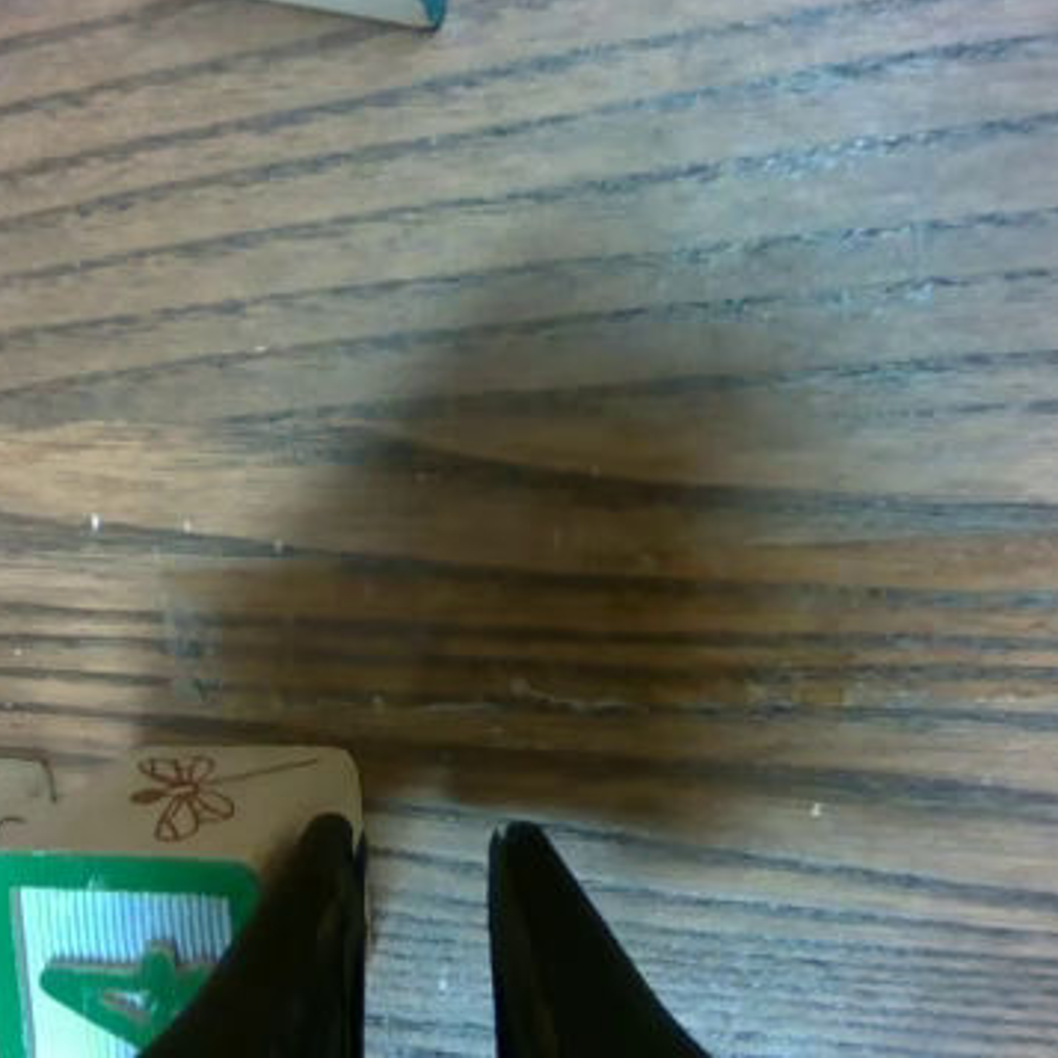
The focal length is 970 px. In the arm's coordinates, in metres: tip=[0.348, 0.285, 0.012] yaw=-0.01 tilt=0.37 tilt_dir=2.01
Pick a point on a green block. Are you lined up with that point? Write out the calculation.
Green block: pixel (120, 940)
Where the gripper would land: (477, 798)
Gap right in the image ≈ -0.027 m
Gap up in the image ≈ -0.001 m
Image right, in the arm's axes = (cos(yaw), sin(yaw)) = (cos(-0.01), sin(-0.01)) = (1.000, -0.010)
Image up, in the arm's axes = (-sin(yaw), cos(yaw)) = (0.010, 1.000)
Move = gap right · image right + gap up · image up = -0.027 · (1.000, -0.010) + (-0.001) · (0.010, 1.000) = (-0.027, -0.001) m
New position = tip + move = (0.348, 0.285) + (-0.027, -0.001) = (0.321, 0.284) m
Distance to move = √((-0.027)² + (-0.001)²) = 0.027 m
Lined up (within 0.02 m)? 0.027 ≥ 0.02, so no
